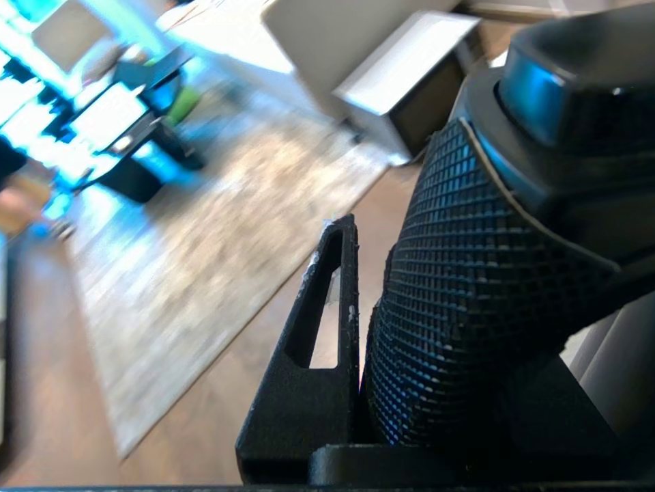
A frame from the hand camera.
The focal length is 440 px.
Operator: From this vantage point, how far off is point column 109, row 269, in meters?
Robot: 2.690m
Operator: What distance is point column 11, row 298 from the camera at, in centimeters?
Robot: 329.3cm
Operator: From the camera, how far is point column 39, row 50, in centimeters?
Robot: 355.2cm
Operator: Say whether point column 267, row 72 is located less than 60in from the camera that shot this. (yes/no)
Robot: no
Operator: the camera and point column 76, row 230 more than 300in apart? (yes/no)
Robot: no
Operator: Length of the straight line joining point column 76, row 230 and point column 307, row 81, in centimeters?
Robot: 240.8cm
